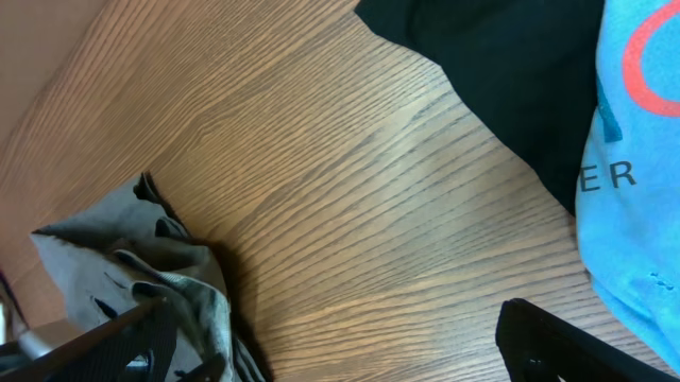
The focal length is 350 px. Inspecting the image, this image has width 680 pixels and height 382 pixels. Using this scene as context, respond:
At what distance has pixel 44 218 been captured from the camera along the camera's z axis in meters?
0.482

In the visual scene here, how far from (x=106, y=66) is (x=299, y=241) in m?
0.284

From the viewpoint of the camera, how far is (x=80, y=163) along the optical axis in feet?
1.391

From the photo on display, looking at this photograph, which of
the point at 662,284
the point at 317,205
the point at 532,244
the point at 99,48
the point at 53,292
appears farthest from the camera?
the point at 53,292

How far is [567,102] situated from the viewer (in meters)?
0.196

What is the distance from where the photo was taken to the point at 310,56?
27.6 cm

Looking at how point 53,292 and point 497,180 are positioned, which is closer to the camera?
point 497,180

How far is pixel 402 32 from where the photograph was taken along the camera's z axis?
0.233 meters

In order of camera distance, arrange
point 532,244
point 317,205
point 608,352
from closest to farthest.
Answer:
point 608,352 < point 532,244 < point 317,205

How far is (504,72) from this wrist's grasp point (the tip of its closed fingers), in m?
0.186

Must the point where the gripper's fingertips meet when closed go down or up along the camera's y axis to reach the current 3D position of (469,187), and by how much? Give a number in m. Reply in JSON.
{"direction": "up", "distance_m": 0.036}

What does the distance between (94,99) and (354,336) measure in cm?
38.4

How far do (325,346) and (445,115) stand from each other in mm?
242

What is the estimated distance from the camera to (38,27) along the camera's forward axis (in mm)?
335

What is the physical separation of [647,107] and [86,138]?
1.686 feet

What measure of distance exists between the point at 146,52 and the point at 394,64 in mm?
255

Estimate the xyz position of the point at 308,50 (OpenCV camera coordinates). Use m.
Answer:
(-0.023, -0.111, 0.275)

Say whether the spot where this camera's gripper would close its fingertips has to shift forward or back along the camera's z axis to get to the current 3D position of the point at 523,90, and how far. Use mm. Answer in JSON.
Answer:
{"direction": "forward", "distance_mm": 113}

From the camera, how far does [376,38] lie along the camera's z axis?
253mm

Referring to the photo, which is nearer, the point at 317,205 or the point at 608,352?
the point at 608,352

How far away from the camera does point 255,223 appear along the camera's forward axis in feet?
1.098

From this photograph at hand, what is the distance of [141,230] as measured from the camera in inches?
15.39

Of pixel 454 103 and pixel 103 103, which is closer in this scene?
pixel 454 103

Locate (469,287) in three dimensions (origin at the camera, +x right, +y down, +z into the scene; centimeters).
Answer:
(10.3, 7.6, 26.6)

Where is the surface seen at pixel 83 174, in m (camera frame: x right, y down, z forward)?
(-0.316, -0.018, 0.425)

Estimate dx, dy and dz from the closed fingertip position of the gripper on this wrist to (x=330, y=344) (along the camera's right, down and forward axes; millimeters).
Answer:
(-5, 115, 236)

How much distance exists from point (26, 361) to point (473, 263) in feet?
0.986
